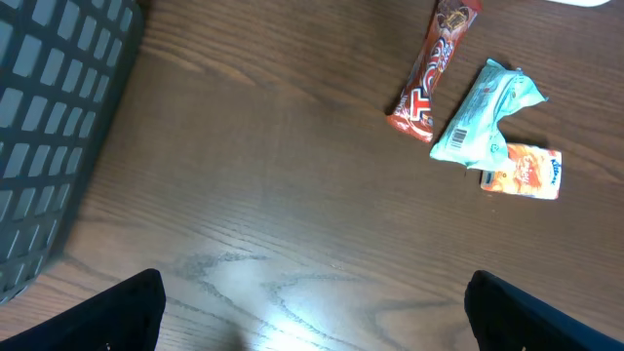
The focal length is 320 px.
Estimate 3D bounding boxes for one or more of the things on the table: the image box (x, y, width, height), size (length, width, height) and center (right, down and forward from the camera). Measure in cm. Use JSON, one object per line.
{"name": "teal plastic wrapper", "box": [430, 59, 116, 112], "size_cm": [12.4, 6.8, 5.0], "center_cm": [19.1, -6.1, 33.9]}
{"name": "orange and white packet", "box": [481, 144, 82, 56], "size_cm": [7.8, 5.4, 3.0], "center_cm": [23.1, -0.5, 35.0]}

